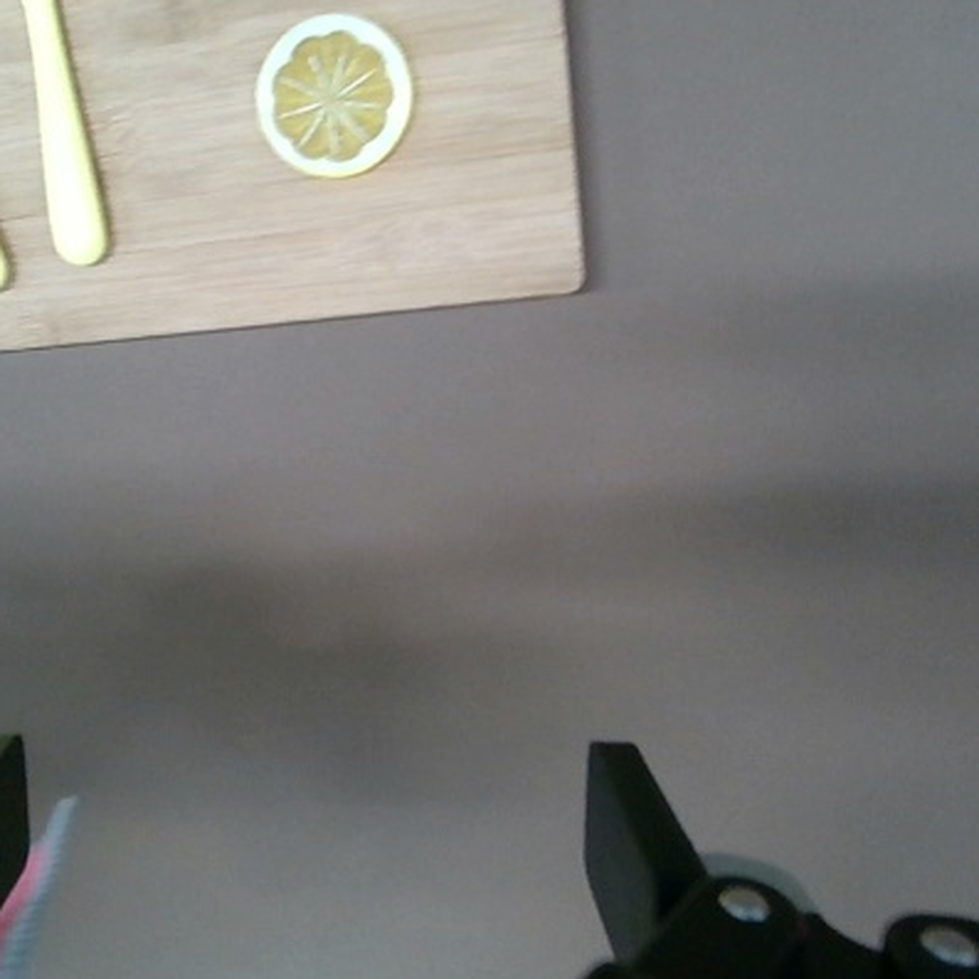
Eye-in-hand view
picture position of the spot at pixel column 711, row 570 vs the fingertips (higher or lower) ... Higher
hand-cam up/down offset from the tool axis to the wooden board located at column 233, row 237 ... Up by 104 mm
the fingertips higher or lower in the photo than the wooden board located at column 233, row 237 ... Lower
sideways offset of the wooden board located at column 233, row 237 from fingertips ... Left by 45 mm
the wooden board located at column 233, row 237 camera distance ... 382 mm
